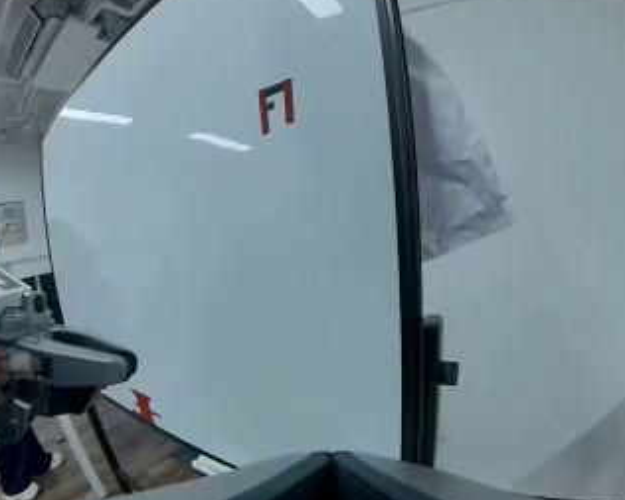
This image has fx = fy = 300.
**Give me the range from the camera to point 107,200. (in mm) A rough figure will do.**
590 mm

**Taking depth into account, what's the distance between point 220,305 and point 501,384? (in mm) A rough figure will do.**
875 mm

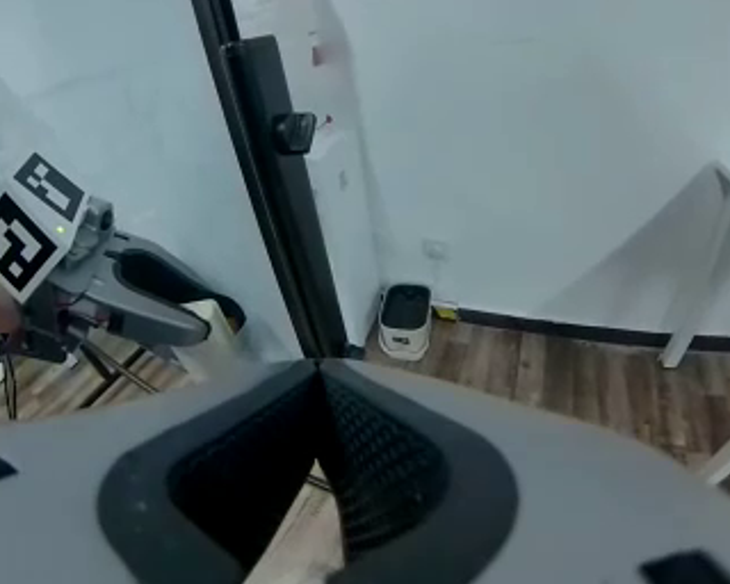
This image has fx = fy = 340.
**Give me the range from the camera to point 181,138. (in mm) A rough figure will do.**
214 mm

**Taking depth into account, what's the distance between point 366,270 and point 493,359? (in mm) A rough figure will do.**
581 mm

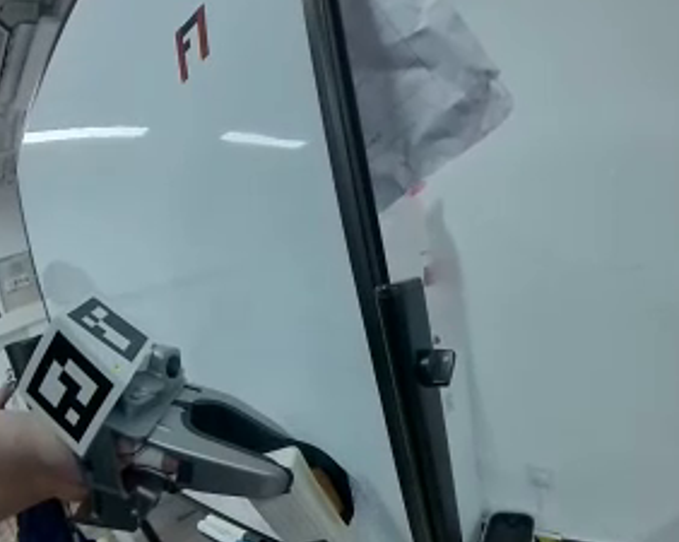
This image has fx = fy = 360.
**Give me the range from the camera to point 292,526. (in mm) A rough figure will do.**
246 mm

**Taking depth into account, what's the distance between point 331,177 and point 292,526? (in mm) A rough figure will do.**
266 mm

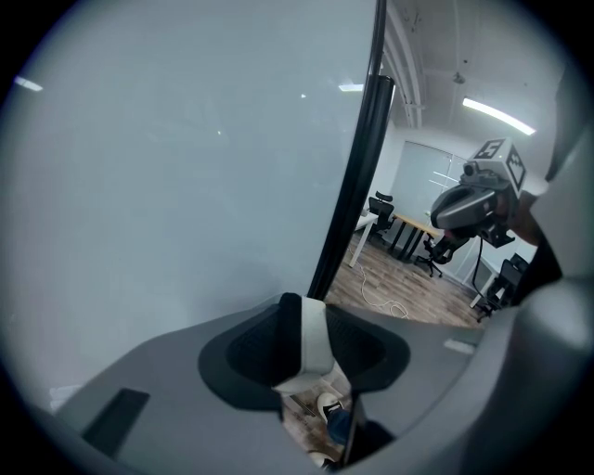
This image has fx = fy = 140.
**Give me the range from the camera to point 372,293. (in mm) A rough figure will do.**
1451 mm

**Taking depth into account, what's the distance between point 332,193 and point 328,226? (in mm) A rough figure will do.**
35 mm

